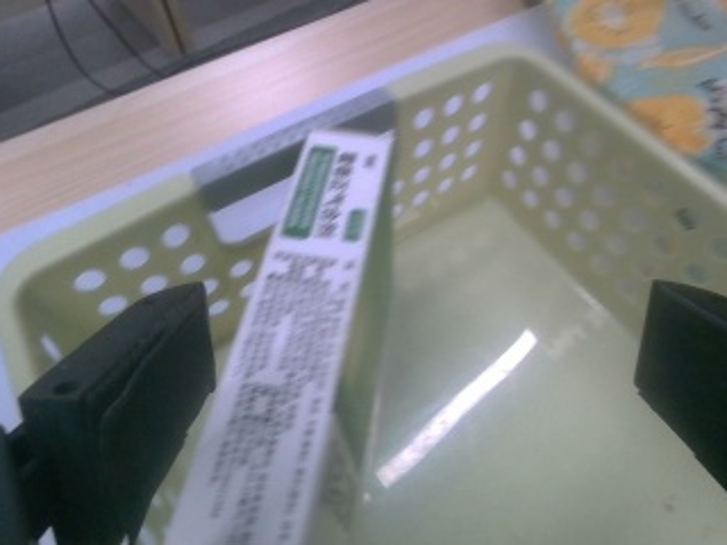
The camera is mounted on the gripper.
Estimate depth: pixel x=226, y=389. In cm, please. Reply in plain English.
The depth of pixel x=226, y=389 is 11.7 centimetres.
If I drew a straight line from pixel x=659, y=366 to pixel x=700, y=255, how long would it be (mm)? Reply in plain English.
The straight-line distance between pixel x=659, y=366 and pixel x=700, y=255 is 109 millimetres.
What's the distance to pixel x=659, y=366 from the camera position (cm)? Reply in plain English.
Relative to the camera, pixel x=659, y=366 sits at a depth of 8.8 centimetres.
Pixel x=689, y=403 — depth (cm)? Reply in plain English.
Along the camera's viewing axis, pixel x=689, y=403 is 8.2 centimetres out.
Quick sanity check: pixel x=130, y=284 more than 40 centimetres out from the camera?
no
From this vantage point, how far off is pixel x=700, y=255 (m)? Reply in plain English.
From where the picture was taken, pixel x=700, y=255 is about 0.172 metres away.
